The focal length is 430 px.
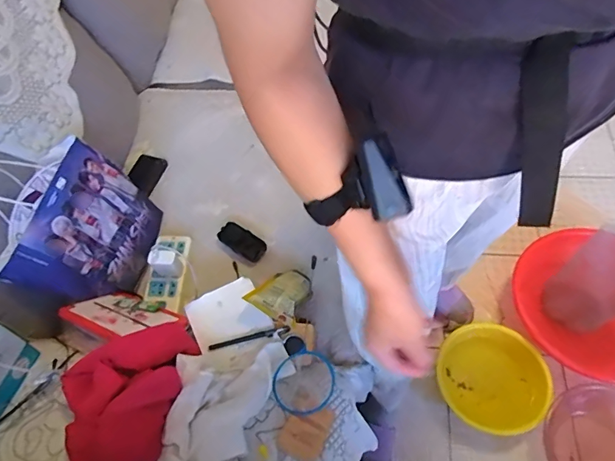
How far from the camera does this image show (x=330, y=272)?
0.88 meters

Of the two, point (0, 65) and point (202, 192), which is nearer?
point (0, 65)

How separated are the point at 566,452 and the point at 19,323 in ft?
3.98

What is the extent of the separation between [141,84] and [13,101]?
45.8 centimetres

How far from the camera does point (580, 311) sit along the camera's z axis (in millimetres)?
1077

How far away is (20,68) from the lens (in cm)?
82.0

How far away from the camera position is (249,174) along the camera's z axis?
1023 mm

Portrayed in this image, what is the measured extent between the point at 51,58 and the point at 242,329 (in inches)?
26.99

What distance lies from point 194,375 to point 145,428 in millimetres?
98

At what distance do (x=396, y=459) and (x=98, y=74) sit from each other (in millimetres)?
1175

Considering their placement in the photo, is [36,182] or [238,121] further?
[238,121]

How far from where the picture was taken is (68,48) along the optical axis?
917mm

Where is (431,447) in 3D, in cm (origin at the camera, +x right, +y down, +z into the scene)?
(30.6, 53.6, 106.1)

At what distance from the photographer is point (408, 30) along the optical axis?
353mm

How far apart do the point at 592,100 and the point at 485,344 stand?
0.87 meters

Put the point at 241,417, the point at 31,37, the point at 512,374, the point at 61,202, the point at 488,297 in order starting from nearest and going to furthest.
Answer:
the point at 241,417, the point at 61,202, the point at 31,37, the point at 512,374, the point at 488,297

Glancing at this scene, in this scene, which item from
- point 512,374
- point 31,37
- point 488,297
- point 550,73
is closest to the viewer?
point 550,73

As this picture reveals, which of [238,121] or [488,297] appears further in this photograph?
[488,297]

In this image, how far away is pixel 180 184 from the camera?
1027mm

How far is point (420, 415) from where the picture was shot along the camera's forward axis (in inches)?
43.12

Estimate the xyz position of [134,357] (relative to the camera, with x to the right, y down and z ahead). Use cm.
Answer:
(-26.6, 19.5, 65.2)

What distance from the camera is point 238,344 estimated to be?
0.73 m

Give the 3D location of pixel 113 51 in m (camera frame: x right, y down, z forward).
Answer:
(-0.492, -0.453, 1.090)
